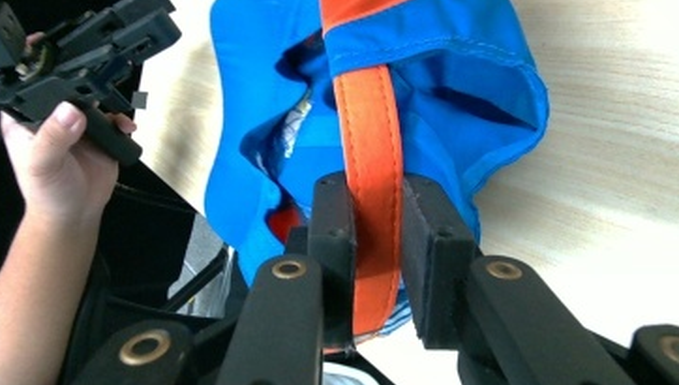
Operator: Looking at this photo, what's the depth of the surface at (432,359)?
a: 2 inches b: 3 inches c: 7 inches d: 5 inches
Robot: c
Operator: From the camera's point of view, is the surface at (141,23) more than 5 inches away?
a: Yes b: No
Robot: a
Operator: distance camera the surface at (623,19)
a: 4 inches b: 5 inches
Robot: b
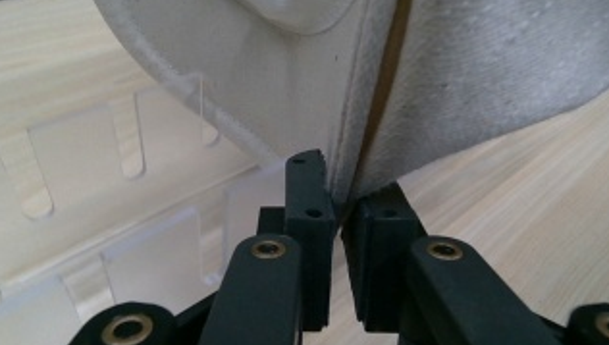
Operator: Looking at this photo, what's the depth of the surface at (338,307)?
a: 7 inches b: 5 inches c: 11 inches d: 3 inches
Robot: a
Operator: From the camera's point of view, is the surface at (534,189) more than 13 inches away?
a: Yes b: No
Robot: b
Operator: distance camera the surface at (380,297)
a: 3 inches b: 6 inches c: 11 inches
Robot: a
